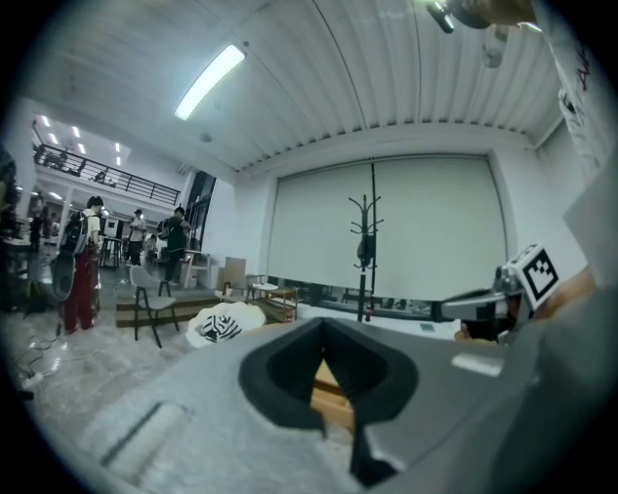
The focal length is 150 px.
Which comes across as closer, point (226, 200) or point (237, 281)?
point (237, 281)

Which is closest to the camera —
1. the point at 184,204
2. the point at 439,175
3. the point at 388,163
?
the point at 439,175

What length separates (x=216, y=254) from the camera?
125.98 inches

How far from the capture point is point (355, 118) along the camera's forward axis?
1504 millimetres

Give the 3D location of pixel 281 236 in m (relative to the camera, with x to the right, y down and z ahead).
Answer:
(-0.473, -0.177, 2.530)

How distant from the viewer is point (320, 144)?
197.4 cm

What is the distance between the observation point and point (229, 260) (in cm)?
282.1

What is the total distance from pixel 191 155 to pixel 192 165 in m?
0.186

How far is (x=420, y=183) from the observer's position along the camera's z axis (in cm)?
152.7

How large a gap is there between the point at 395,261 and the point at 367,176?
1255mm

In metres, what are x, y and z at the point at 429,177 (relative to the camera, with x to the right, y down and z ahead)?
(1.565, -0.911, 1.465)

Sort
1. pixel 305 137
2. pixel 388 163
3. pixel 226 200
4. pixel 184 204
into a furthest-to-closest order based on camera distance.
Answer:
pixel 184 204, pixel 226 200, pixel 305 137, pixel 388 163

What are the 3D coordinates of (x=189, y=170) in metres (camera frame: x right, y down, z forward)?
(-5.866, -3.644, 5.635)

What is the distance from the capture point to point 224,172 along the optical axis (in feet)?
9.110

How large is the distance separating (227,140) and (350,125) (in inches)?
78.08

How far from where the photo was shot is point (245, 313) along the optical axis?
63.91 inches

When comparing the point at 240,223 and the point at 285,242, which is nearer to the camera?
the point at 285,242

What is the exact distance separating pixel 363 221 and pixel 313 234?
994 millimetres

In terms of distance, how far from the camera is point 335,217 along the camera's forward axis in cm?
208.4

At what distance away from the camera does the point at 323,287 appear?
228.6 centimetres

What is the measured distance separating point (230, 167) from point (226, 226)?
1.343m

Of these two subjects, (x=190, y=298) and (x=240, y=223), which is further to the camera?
(x=240, y=223)

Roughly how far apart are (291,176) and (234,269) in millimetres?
2091
